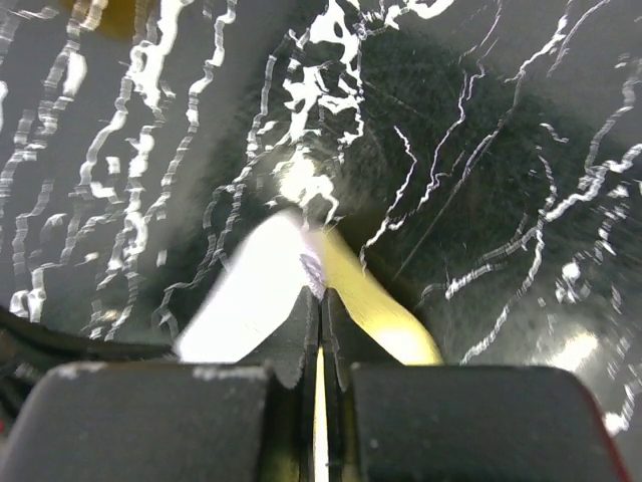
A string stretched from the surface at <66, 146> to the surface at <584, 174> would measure 310 mm.
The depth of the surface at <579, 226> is 187 mm.
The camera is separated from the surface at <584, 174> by 183 mm.
